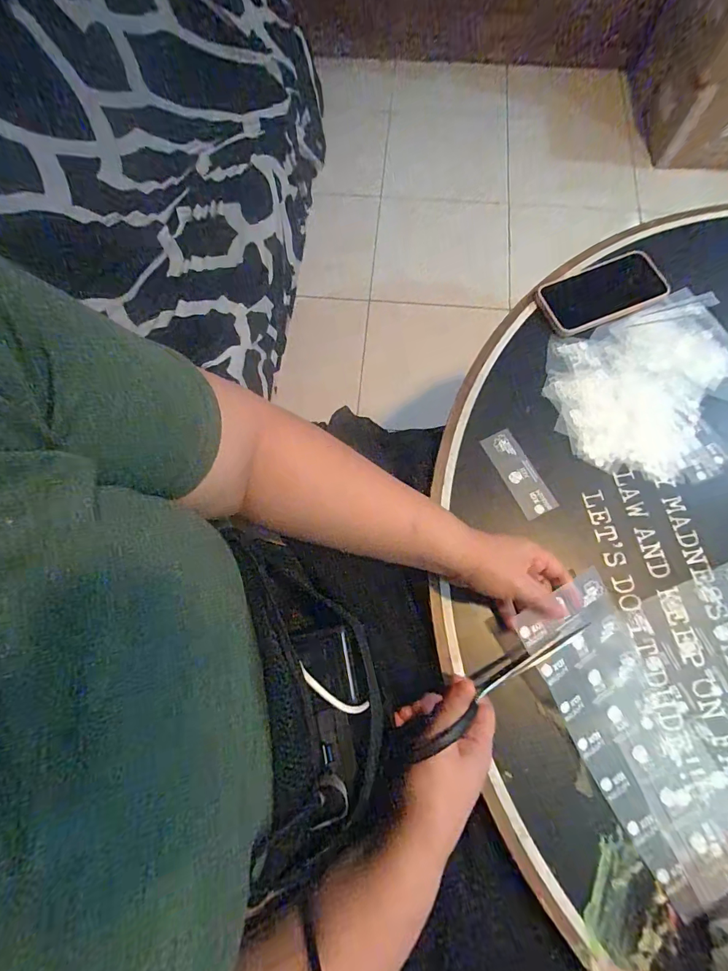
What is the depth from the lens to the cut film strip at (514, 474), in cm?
46.1
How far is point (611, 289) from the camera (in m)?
0.504
